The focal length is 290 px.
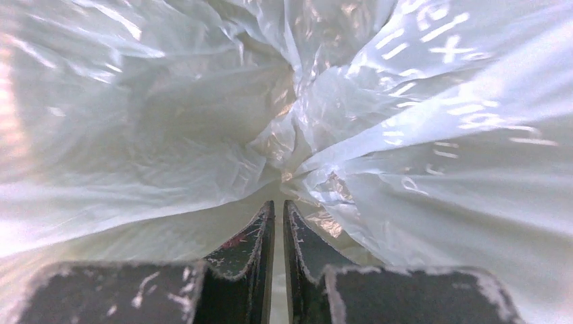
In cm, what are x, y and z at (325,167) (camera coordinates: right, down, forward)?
(2.8, 0.2, 21.0)

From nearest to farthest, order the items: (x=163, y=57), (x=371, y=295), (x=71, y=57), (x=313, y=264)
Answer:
(x=371, y=295), (x=313, y=264), (x=71, y=57), (x=163, y=57)

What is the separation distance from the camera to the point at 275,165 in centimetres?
25.3

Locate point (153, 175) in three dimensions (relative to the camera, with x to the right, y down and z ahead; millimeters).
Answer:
(-72, 6, 156)

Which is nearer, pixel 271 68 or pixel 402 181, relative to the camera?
pixel 402 181

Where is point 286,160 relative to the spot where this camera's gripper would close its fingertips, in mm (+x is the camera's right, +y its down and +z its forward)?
(3, -23, 105)

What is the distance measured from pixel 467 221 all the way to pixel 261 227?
0.085 m

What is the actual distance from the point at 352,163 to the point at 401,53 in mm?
90

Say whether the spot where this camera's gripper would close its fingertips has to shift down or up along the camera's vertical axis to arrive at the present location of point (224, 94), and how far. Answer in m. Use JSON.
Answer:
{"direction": "up", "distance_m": 0.066}

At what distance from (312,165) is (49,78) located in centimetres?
16.5

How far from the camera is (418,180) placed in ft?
0.447

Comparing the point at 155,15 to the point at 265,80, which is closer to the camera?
the point at 155,15

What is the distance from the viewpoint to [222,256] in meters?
0.077

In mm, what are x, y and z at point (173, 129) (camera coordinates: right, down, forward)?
(-68, -20, 174)

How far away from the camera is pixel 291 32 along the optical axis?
0.565 ft

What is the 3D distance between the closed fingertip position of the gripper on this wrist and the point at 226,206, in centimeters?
6.9

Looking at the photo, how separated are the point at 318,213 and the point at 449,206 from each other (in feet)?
0.469

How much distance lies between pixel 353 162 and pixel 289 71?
0.079 metres

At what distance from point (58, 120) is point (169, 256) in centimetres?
9.3

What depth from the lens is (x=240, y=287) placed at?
1.72 inches

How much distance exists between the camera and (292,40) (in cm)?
17.5

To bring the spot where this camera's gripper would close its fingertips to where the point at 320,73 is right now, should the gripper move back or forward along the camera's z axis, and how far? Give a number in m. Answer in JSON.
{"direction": "forward", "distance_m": 0.031}

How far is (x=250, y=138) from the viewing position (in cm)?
23.7

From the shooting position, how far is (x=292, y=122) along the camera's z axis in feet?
0.749

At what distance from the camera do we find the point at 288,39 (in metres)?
0.176

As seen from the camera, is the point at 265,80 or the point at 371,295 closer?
the point at 371,295

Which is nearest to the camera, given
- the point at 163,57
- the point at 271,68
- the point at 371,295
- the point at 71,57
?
the point at 371,295
